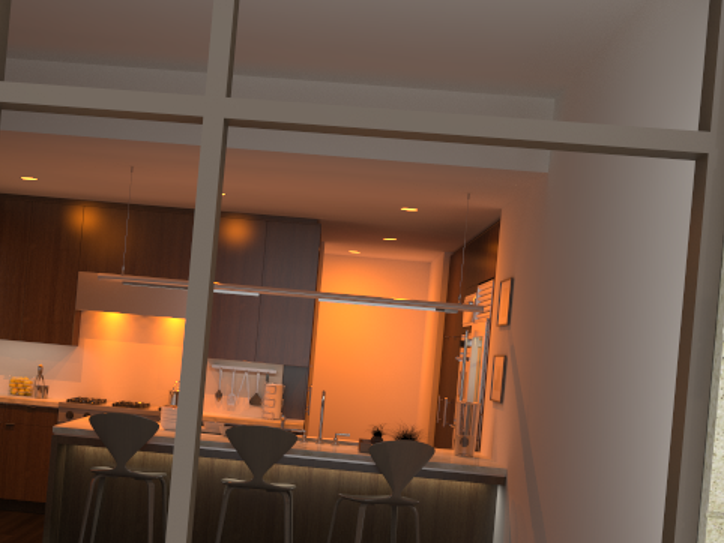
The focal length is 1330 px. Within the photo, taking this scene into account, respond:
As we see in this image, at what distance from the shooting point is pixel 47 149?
804cm

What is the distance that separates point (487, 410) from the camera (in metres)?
9.04

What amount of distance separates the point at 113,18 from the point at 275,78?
1.33m

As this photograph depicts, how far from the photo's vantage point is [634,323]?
510cm

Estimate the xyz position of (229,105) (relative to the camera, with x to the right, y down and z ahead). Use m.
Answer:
(-0.41, -0.51, 4.09)

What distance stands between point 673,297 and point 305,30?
2489mm

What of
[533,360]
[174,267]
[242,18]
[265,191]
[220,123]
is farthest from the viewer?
[174,267]

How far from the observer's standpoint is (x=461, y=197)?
8.84 metres

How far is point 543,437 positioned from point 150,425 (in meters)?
2.29

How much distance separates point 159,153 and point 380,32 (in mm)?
2097

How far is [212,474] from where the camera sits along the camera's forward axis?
8.15m

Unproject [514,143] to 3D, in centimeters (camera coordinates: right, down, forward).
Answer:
(46, -39, 416)

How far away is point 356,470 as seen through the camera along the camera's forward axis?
788 cm

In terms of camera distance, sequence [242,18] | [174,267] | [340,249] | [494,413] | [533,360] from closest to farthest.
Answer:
[242,18], [533,360], [494,413], [174,267], [340,249]

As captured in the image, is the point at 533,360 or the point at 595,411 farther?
the point at 533,360

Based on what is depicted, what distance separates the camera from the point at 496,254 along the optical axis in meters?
9.66

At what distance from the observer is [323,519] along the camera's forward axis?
8.16 meters

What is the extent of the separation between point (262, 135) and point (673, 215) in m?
3.23

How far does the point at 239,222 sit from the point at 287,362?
1.21 metres

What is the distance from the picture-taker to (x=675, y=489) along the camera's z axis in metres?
4.07

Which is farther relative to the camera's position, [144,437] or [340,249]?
[340,249]

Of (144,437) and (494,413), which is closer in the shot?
(144,437)

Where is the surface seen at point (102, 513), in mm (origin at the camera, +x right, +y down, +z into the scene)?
(-1607, 1507, 8112)
